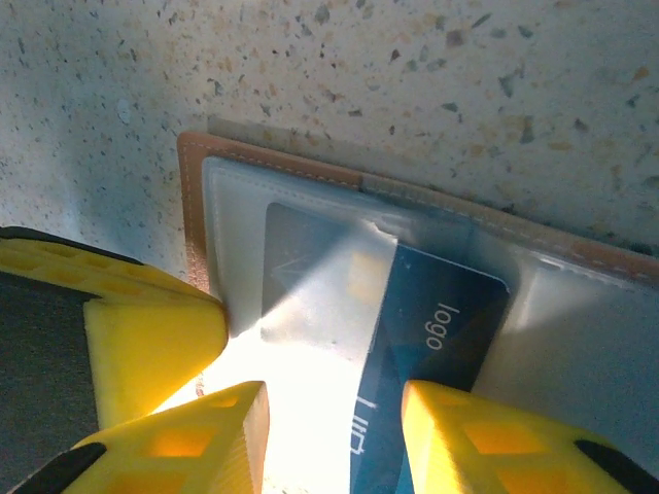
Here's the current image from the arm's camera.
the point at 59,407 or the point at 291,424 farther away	point at 291,424
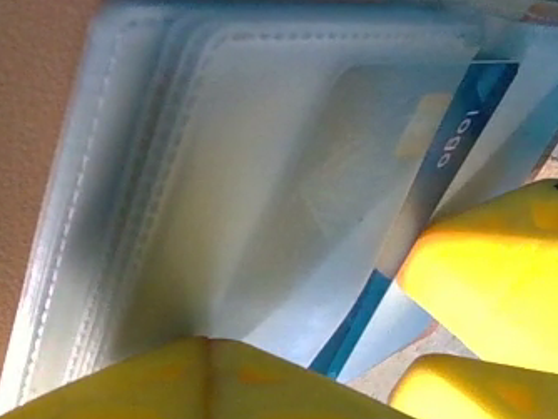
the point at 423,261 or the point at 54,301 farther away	point at 423,261
